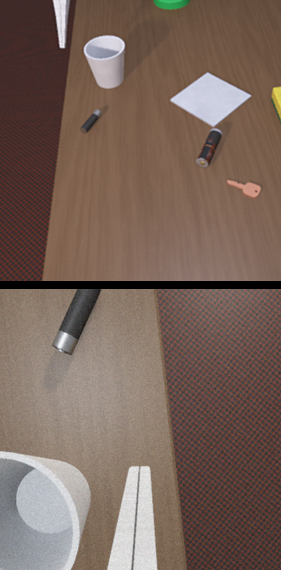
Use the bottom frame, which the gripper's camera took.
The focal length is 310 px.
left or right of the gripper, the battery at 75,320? left
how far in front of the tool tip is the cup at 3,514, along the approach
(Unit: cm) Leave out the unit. 3.3
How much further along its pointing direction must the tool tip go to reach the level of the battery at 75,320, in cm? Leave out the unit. 12.5
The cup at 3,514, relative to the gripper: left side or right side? left
